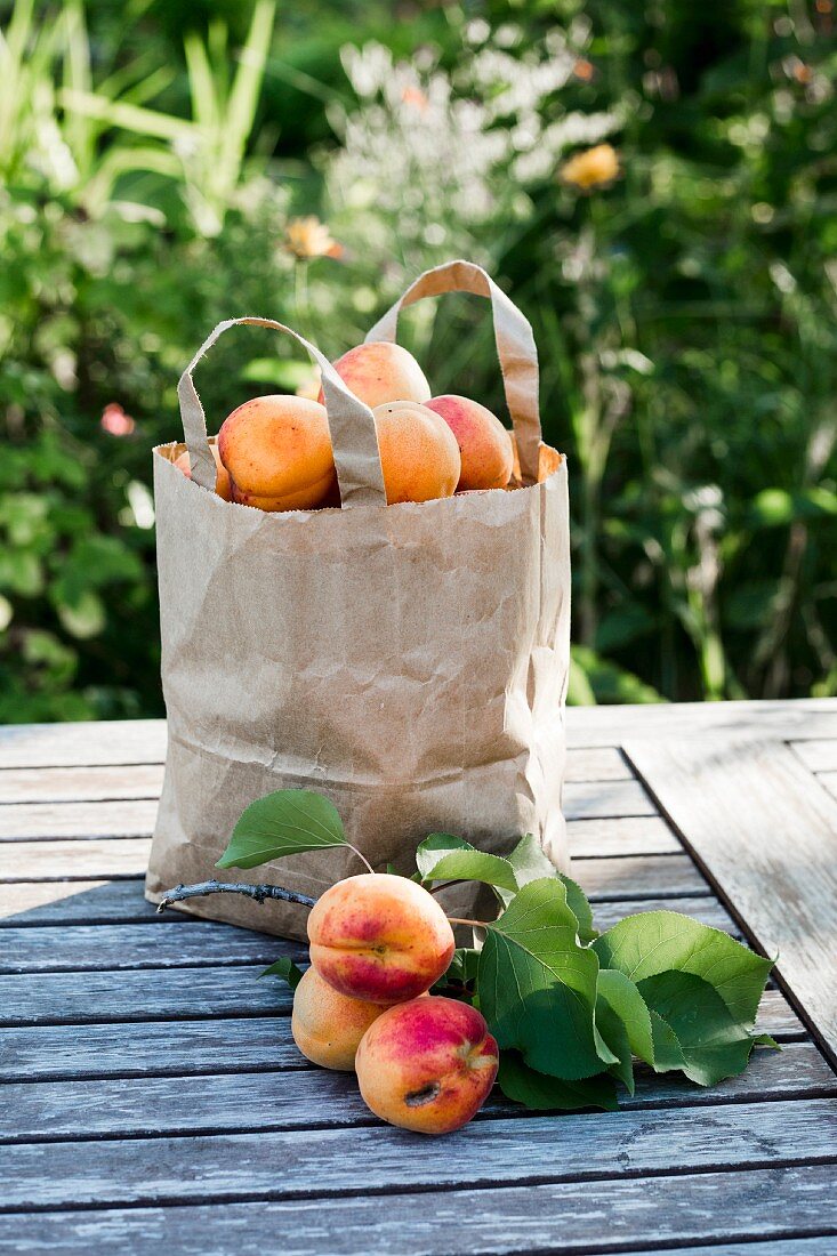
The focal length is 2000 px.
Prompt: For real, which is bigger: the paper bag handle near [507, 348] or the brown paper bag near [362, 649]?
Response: The brown paper bag

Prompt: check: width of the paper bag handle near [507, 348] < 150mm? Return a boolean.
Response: True

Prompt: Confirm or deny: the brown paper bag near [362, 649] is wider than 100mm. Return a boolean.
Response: True

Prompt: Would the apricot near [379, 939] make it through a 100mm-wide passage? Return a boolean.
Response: True

